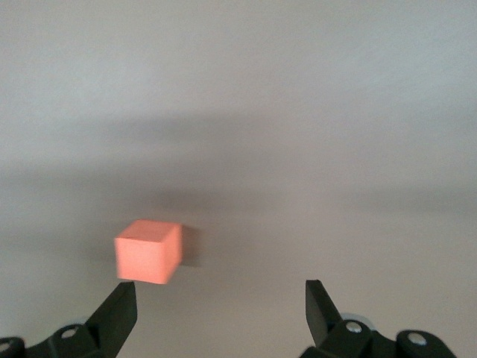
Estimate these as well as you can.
How far should I advance the hand so its fingertips are level with the orange block?
about 19.6 centimeters
The orange block, left or right of the fingertips, and how much?
left by 10.4 centimeters
